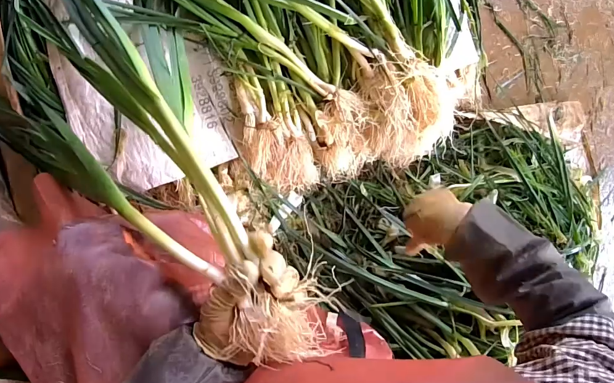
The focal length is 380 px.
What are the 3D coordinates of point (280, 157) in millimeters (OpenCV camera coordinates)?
(-42, -55, 605)

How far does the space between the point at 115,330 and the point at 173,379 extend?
0.090m

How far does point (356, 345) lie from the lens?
41.8 centimetres

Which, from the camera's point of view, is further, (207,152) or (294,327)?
(207,152)

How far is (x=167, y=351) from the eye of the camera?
0.322 m

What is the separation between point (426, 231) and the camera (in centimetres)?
49.6

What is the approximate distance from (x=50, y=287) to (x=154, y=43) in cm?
34.9

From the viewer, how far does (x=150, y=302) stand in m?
0.353

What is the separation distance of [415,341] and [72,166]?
69.1cm

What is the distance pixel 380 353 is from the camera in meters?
0.471

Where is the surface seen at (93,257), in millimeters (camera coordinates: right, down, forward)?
(-209, 72, 332)

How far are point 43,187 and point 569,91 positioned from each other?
1376 mm

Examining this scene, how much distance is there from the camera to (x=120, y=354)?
1.120 ft

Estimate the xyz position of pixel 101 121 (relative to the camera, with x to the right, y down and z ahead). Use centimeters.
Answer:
(-31.3, -10.1, 51.1)

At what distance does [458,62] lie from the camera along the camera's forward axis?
2.556 ft

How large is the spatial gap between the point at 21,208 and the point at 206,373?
52.1 cm

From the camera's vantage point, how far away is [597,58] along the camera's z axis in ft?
3.464

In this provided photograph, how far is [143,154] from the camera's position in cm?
53.9

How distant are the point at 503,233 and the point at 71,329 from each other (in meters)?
0.483
